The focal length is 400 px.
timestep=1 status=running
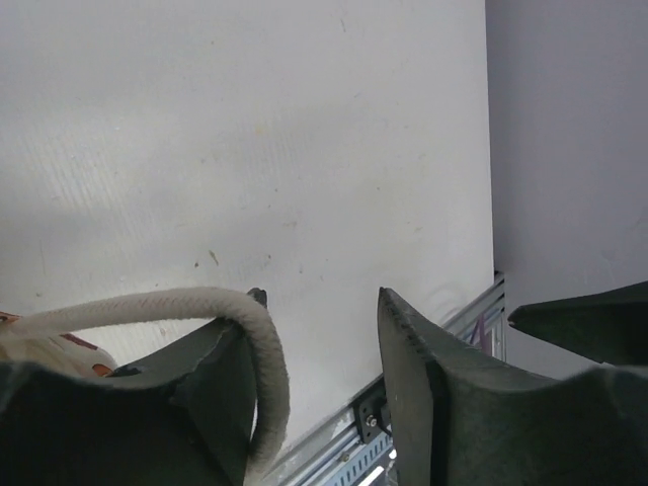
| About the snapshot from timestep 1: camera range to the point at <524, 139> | 24 in. |
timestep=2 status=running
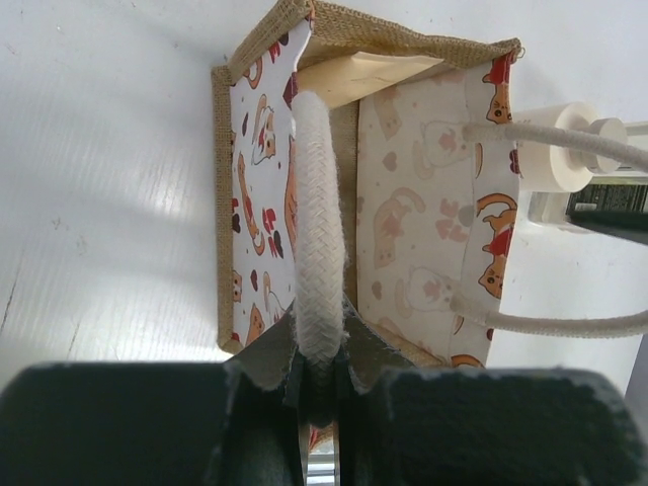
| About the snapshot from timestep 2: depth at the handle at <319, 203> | 4 in. |
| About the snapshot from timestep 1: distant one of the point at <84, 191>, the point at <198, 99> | The point at <198, 99>. |
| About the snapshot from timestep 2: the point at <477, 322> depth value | 10 in. |
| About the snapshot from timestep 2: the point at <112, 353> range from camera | 11 in. |
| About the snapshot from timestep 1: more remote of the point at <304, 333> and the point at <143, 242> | The point at <304, 333>. |
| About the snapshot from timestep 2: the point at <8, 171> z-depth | 10 in. |
